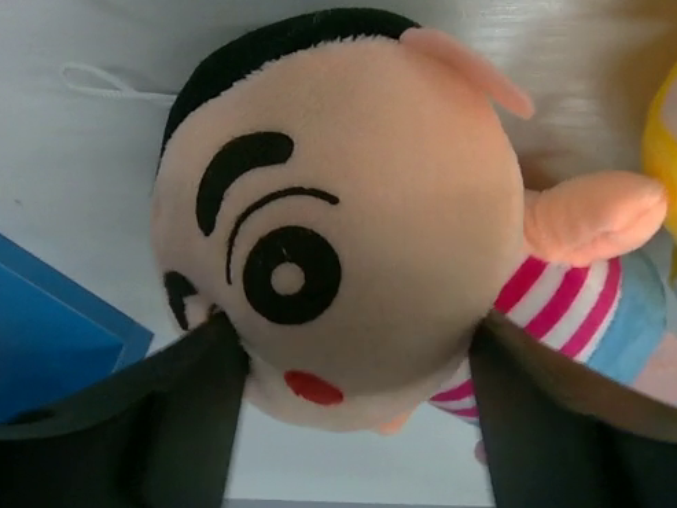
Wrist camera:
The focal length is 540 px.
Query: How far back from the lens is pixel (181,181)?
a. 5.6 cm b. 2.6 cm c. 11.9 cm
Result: c.
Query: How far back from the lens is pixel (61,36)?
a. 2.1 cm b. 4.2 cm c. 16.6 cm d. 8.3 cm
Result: c.
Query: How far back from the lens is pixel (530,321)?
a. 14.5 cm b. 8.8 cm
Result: a.
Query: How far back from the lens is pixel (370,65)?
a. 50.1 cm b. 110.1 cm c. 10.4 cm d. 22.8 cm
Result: c.
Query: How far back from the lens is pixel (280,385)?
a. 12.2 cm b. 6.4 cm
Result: a.
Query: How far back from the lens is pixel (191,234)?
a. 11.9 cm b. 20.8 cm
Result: a.
